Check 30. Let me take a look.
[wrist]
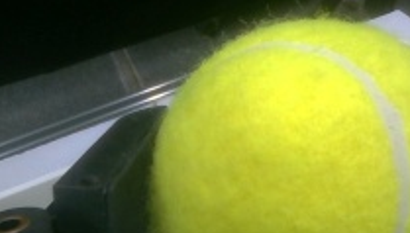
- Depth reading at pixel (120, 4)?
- Looking through the camera, pixel (120, 4) is about 114.6cm away.
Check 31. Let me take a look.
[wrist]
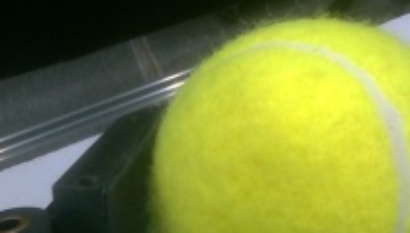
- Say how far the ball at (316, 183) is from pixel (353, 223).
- The ball at (316, 183) and pixel (353, 223) are 0.9cm apart.
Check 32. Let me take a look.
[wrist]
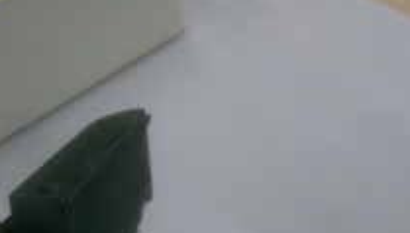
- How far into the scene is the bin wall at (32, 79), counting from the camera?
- The picture puts the bin wall at (32, 79) at a depth of 29.5cm.
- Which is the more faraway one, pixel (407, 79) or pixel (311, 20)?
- Looking at pixel (407, 79) and pixel (311, 20), the one further back is pixel (311, 20).
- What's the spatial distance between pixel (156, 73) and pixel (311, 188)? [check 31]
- Pixel (156, 73) and pixel (311, 188) are 123.6cm apart.
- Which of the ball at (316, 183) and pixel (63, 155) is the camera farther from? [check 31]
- From the camera's viewpoint, the farther of the ball at (316, 183) and pixel (63, 155) is pixel (63, 155).
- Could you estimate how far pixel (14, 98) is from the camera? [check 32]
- The z-distance from the camera to pixel (14, 98) is 29.5cm.
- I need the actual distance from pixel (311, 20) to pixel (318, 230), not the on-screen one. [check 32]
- Pixel (311, 20) and pixel (318, 230) sit about 19.2cm from each other.
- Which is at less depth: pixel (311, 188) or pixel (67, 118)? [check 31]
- The nearer to the camera, of pixel (311, 188) and pixel (67, 118), is pixel (311, 188).
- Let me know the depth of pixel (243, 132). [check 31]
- From where the picture was taken, pixel (243, 132) is about 6.8cm away.
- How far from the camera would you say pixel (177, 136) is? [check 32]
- Relative to the camera, pixel (177, 136) sits at a depth of 29.3cm.
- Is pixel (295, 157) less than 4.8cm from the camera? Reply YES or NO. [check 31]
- NO
